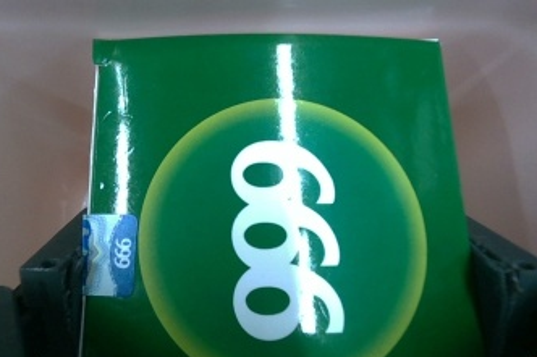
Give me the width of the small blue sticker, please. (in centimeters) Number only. 1
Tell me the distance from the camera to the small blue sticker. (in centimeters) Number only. 7
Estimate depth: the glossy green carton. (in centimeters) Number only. 7
